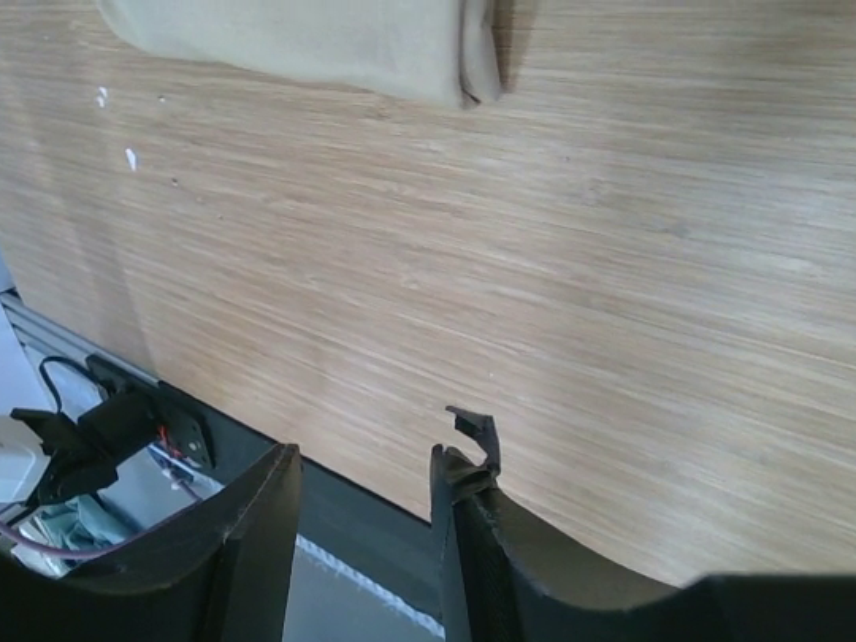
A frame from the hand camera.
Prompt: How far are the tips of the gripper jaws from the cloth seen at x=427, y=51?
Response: Approx. 17.7cm.

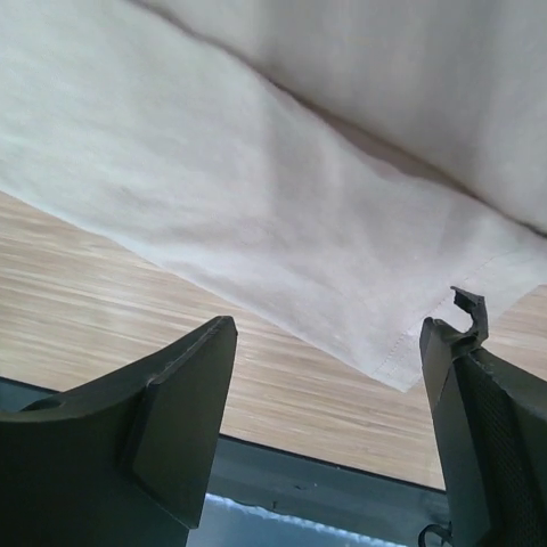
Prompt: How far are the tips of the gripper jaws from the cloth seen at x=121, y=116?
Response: Approx. 11.7cm.

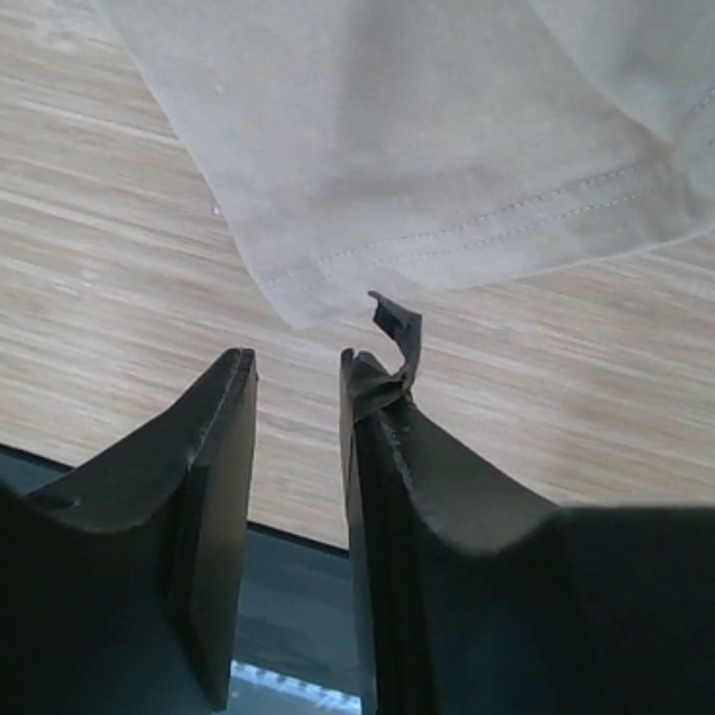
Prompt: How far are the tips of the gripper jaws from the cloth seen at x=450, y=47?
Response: Approx. 8.9cm.

